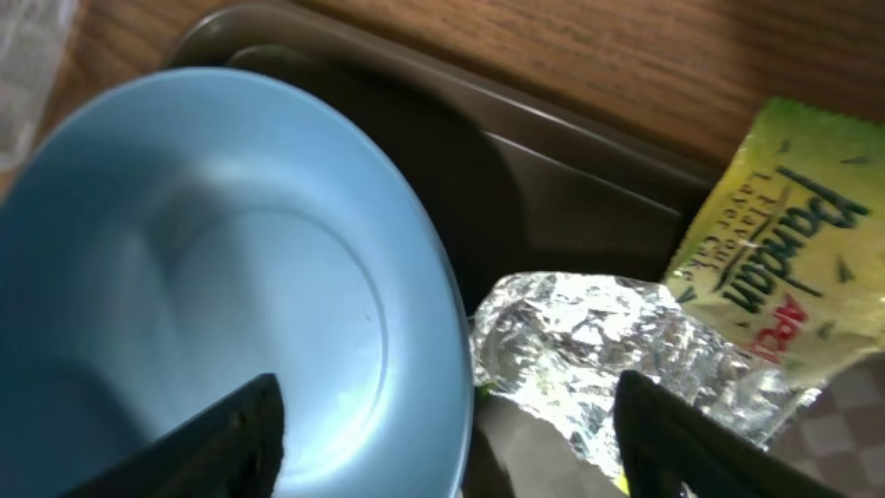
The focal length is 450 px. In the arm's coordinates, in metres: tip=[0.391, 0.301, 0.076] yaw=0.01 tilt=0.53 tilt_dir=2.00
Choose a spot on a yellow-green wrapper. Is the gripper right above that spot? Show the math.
Yellow-green wrapper: pixel (776, 275)
Where the gripper would land: (469, 372)
Error right in the picture ≈ 0.088 m
Error up in the picture ≈ 0.029 m
Picture right, in the arm's axes = (cos(yaw), sin(yaw)) = (cos(0.01), sin(0.01)) = (1.000, 0.010)
Picture up, in the arm's axes = (-sin(yaw), cos(yaw)) = (-0.010, 1.000)
Move = error right · picture right + error up · picture up = 0.088 · (1.000, 0.010) + 0.029 · (-0.010, 1.000) = (0.088, 0.030) m
Target = tip + move = (0.391, 0.301) + (0.088, 0.030) = (0.479, 0.331) m
Distance to move = √(0.088² + 0.030²) = 0.093 m
Lined up (within 0.02 m)? 0.093 ≥ 0.02, so no
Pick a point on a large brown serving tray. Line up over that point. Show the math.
Large brown serving tray: pixel (551, 194)
Where the gripper would land: (469, 372)
Error right in the picture ≈ 0.025 m
Error up in the picture ≈ 0.060 m
Picture right, in the arm's axes = (cos(yaw), sin(yaw)) = (cos(0.01), sin(0.01)) = (1.000, 0.010)
Picture up, in the arm's axes = (-sin(yaw), cos(yaw)) = (-0.010, 1.000)
Move = error right · picture right + error up · picture up = 0.025 · (1.000, 0.010) + 0.060 · (-0.010, 1.000) = (0.024, 0.060) m
Target = tip + move = (0.391, 0.301) + (0.024, 0.060) = (0.415, 0.361) m
Distance to move = √(0.024² + 0.060²) = 0.065 m
Lined up to begin with (within 0.02 m)? 0.065 ≥ 0.02, so no
